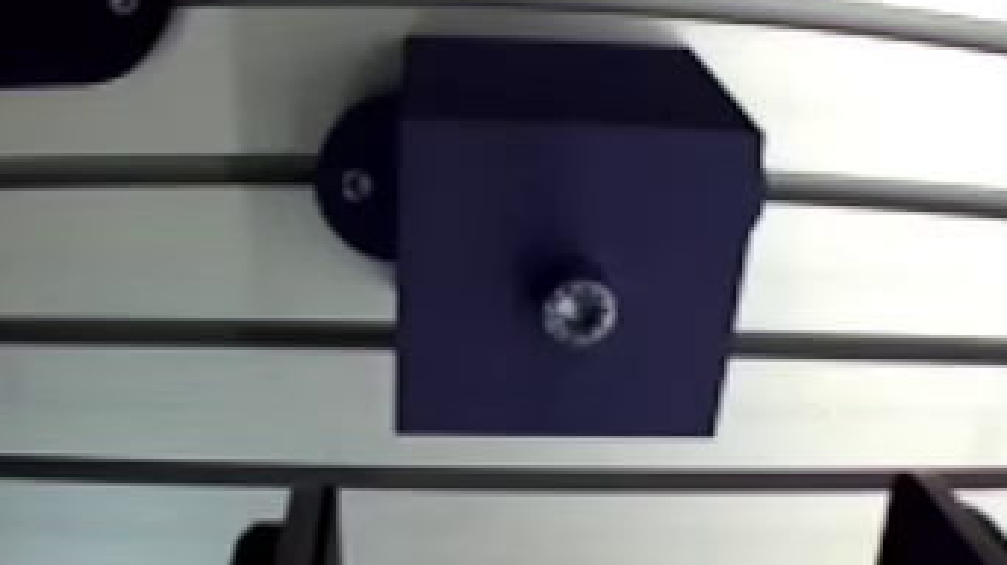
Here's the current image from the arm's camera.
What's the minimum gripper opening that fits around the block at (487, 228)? I'd say 7.6 cm.
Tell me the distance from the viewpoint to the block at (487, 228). I'd estimate 22.9 cm.
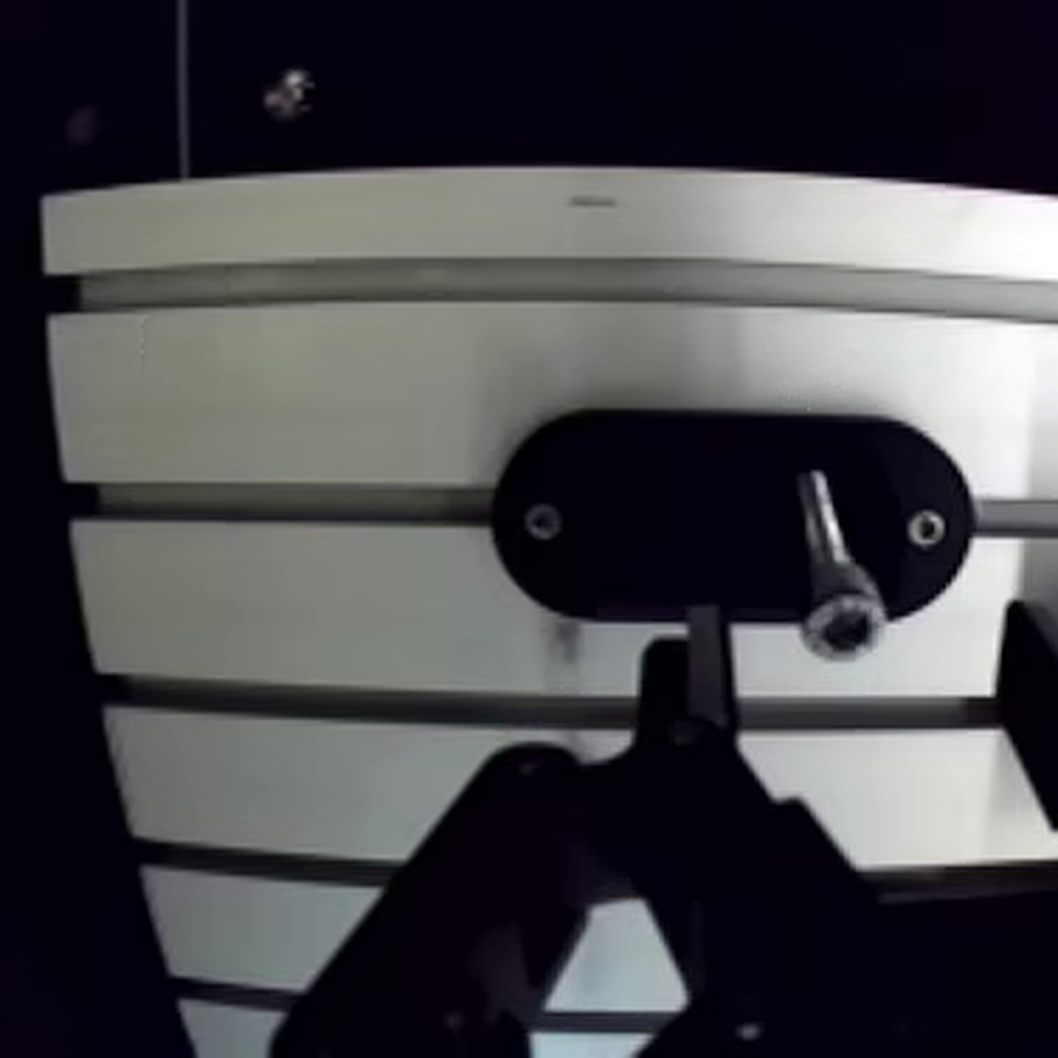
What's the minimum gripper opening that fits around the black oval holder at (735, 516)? I'd say 4.3 cm.
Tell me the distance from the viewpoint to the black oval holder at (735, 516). I'd estimate 22.7 cm.
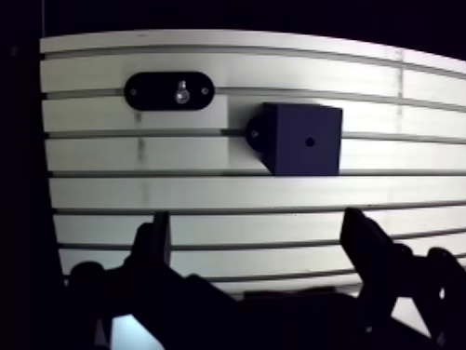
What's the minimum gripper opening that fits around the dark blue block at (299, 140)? I'd say 7.5 cm.
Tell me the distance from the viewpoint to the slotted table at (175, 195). I'd estimate 44.5 cm.
